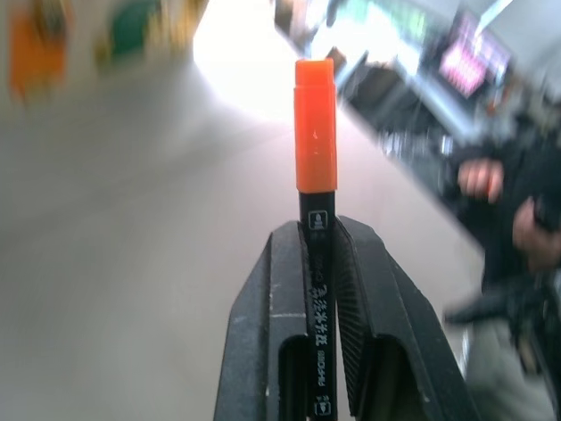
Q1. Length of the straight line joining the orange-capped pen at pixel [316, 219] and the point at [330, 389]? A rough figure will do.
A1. Roughly 43 mm in a straight line.

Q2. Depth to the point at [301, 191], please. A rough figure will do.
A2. I'd say 93 mm.

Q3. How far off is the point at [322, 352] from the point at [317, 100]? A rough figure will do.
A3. approx 63 mm

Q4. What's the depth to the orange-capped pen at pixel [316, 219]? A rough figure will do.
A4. It's about 91 mm away.

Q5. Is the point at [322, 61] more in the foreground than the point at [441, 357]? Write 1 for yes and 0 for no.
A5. 0

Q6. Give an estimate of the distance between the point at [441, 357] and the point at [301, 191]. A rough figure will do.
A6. Around 51 mm.

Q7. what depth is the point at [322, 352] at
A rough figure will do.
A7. 85 mm.

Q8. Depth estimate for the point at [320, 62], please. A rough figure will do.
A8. The camera is 88 mm from the point at [320, 62].

